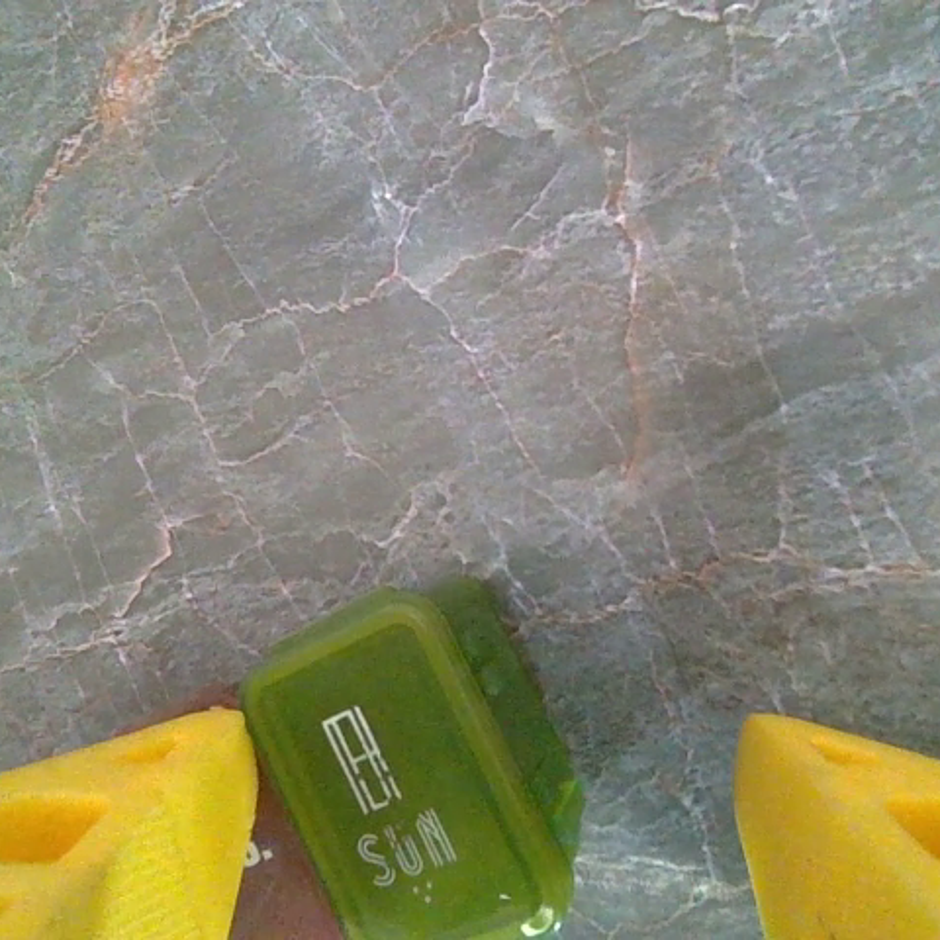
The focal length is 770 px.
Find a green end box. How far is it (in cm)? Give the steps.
Position in the image: (416, 758)
Edge pixels: (302, 838), (546, 722)
Size in the image = √((546 − 302)² + (838 − 722)²) = 270 px
Real size ≈ 3.3 cm
Depth = focal length × real size / size in the image = 770 × 3.3 / 270 = 9.4 cm
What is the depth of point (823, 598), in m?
0.093
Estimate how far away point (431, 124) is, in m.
0.106
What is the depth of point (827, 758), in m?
0.078
